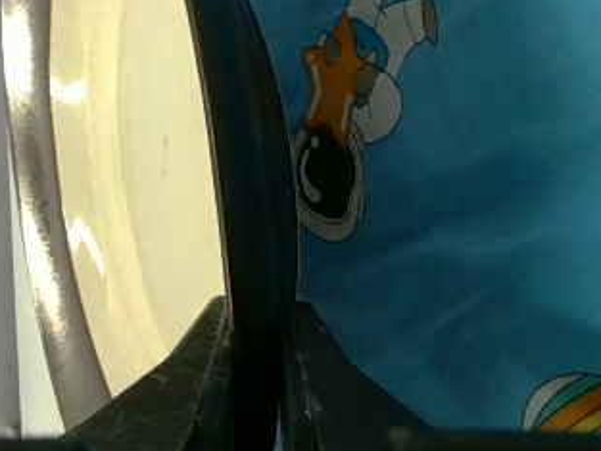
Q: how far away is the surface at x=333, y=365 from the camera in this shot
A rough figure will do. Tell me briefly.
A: Looks like 0.10m.
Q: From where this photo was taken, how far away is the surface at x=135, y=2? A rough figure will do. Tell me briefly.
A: Looks like 0.22m.
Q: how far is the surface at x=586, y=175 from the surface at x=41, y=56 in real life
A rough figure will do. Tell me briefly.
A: approx 0.21m
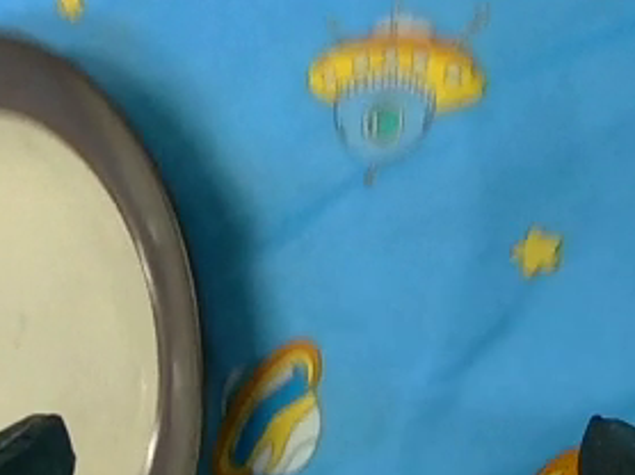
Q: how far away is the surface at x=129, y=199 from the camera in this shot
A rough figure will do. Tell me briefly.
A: Looks like 0.27m.
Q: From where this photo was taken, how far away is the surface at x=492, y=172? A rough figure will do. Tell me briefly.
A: Looks like 0.25m.
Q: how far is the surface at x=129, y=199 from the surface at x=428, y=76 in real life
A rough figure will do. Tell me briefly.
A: approx 0.10m
